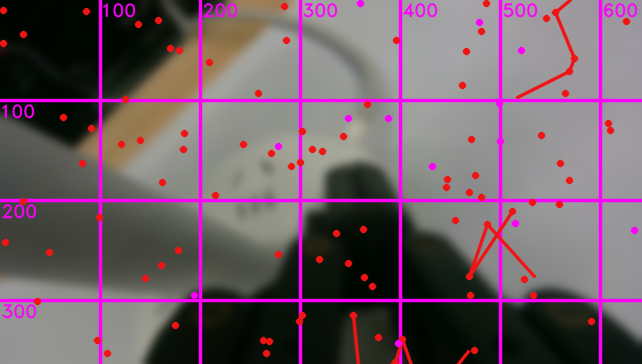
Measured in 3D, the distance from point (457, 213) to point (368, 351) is 7 centimeters.
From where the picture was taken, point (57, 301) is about 20 centimeters away.
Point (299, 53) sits 20 centimeters from the camera.
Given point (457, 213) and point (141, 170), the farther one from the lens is point (141, 170).
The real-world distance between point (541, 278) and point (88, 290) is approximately 23 centimeters.
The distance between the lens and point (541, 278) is 11 centimeters.
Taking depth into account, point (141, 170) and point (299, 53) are 13 centimeters apart.
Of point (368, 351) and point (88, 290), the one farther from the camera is point (88, 290).
